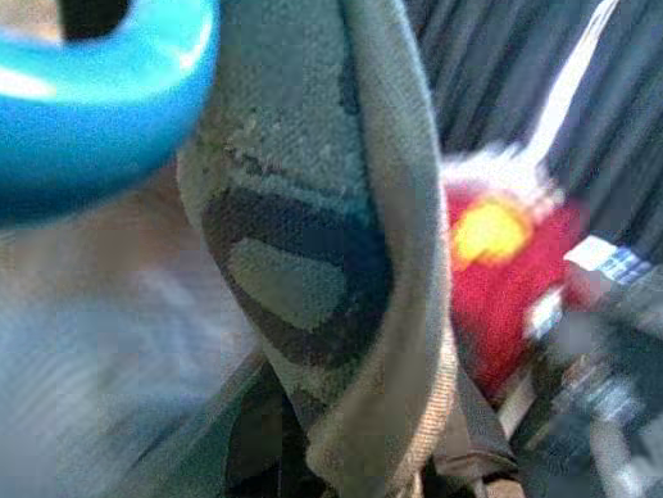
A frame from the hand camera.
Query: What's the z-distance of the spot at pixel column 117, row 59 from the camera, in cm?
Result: Approximately 7.5 cm
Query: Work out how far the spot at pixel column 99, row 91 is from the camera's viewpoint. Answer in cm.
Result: Approximately 7.4 cm
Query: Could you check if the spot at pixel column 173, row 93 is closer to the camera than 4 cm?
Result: Nope
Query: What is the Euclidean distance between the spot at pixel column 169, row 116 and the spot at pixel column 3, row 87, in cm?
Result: Approximately 4.9 cm
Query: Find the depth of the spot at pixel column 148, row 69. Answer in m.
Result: Approximately 0.075 m
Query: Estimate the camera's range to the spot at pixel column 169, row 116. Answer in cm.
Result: Approximately 7.7 cm
